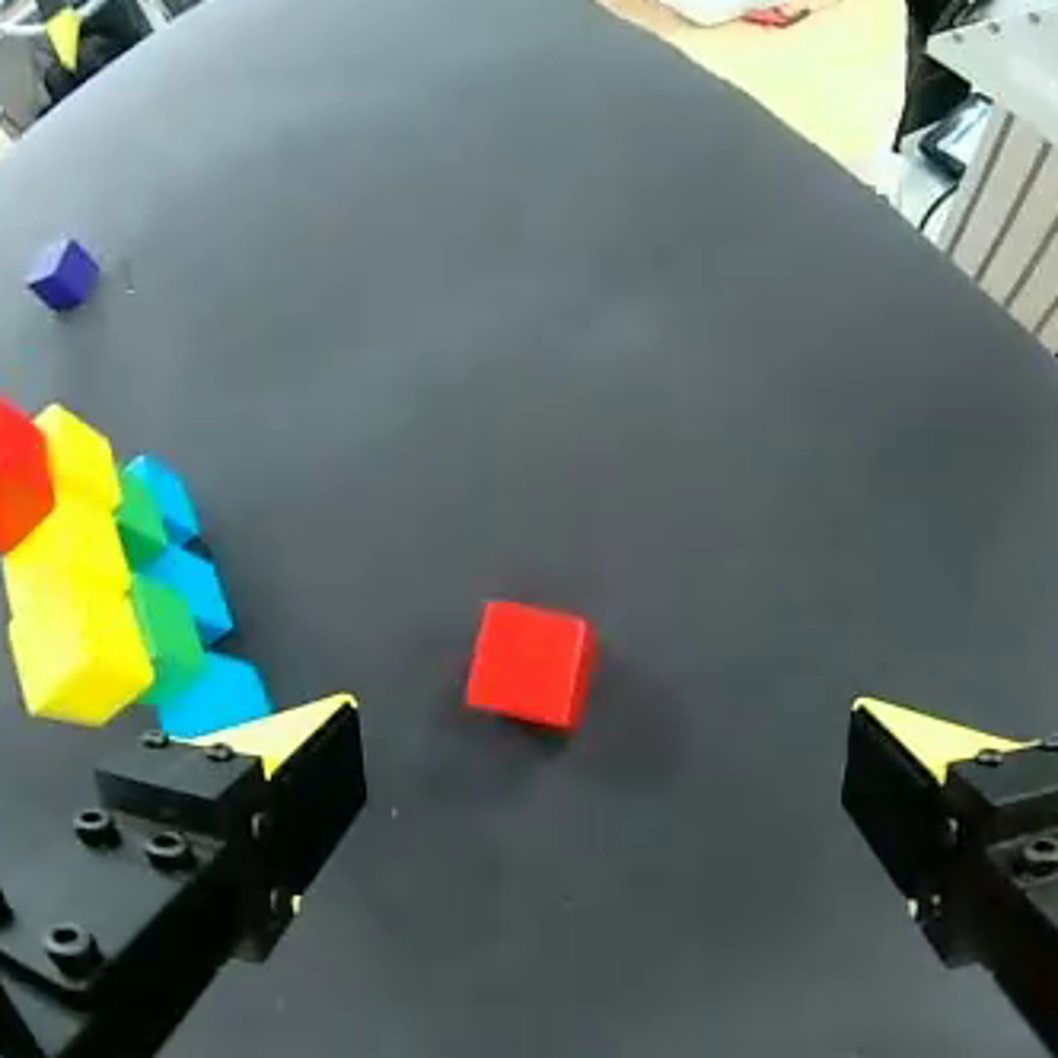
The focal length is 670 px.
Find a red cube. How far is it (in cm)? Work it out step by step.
Position in the image: (530, 658)
Endpoints: (477, 651), (589, 677)
Size in the image = sqrt((589 - 477)**2 + (677 - 651)**2) = 115 px
True size ~ 3.3 cm
Depth = focal length * true size / size in the image = 670 * 3.3 / 115 = 19.2 cm
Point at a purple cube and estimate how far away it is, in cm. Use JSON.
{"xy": [65, 272], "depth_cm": 29.2}
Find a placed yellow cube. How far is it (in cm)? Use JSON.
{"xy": [78, 648], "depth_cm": 13.3}
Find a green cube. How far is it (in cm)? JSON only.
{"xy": [141, 530], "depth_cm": 19.0}
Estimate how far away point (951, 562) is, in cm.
20.9
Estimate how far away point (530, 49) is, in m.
0.353
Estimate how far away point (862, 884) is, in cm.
17.0
